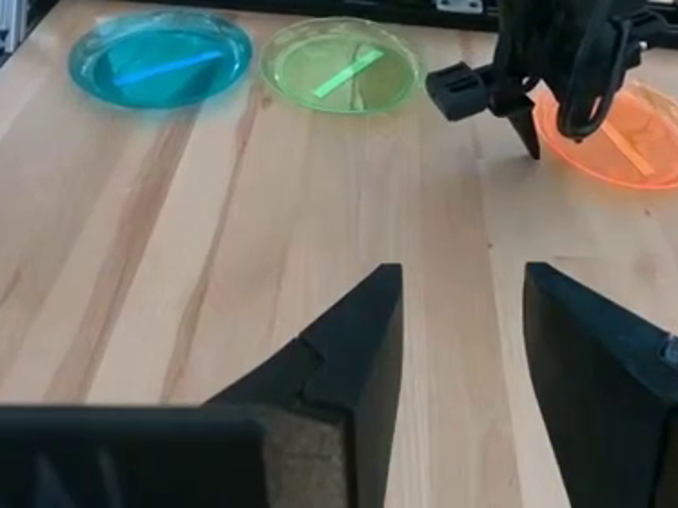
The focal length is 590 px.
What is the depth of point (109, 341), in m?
0.338
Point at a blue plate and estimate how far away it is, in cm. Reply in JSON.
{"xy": [165, 57], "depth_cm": 53.8}
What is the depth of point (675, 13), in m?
0.670
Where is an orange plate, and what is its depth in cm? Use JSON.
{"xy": [644, 153], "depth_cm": 51.4}
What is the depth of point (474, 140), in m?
0.502
